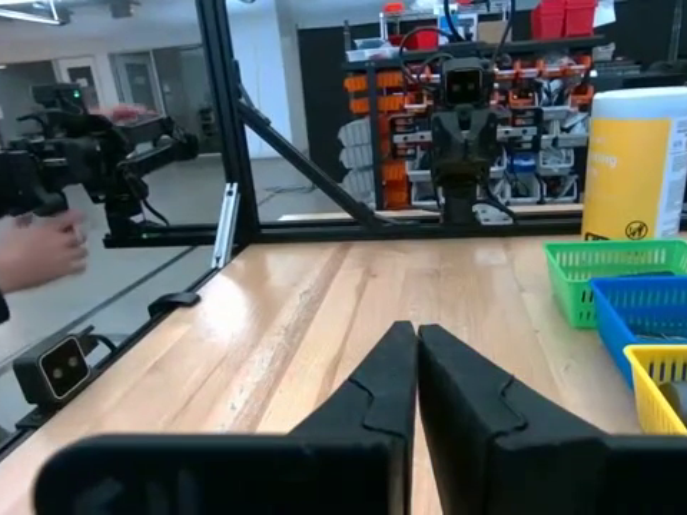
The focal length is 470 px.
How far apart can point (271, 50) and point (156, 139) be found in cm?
296.0

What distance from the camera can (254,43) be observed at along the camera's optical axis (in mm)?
3457

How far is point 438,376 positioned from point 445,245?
646 millimetres

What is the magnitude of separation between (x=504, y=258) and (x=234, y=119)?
0.46m

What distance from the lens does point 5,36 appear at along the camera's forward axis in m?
3.13

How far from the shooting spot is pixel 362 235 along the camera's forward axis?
76.5 centimetres

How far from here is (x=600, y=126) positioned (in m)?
0.56

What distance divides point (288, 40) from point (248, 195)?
306.7 centimetres

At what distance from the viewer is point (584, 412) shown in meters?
0.34

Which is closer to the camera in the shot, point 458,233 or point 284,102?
point 458,233

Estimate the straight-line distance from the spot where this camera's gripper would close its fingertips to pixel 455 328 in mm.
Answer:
383

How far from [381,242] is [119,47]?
11.524 ft

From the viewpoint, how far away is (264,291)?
2.006 feet

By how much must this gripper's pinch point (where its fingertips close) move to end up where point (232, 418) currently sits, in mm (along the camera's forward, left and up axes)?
(268, 105, -109)

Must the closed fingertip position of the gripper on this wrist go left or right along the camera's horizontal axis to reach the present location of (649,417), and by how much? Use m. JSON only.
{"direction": "right", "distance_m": 0.179}

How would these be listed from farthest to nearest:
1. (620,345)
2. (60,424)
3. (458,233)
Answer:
(458,233)
(60,424)
(620,345)

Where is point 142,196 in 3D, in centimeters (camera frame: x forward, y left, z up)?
(81.9, 34.4, 10.4)

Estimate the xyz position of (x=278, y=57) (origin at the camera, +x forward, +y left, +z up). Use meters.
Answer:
(3.476, 0.475, 1.471)

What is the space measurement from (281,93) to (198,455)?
12.207ft

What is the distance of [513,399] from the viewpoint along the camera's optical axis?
0.07 m

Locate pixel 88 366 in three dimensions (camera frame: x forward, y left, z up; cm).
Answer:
(44.5, 23.7, -10.2)

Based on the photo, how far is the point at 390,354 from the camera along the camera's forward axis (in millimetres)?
86

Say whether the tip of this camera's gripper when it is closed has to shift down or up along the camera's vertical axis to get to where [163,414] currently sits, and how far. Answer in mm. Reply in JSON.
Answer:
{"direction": "down", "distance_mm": 109}

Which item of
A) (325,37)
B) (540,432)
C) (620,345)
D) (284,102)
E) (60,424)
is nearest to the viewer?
(540,432)

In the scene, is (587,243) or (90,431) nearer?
(90,431)

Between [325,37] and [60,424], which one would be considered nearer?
[60,424]

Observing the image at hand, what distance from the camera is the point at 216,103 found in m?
0.72
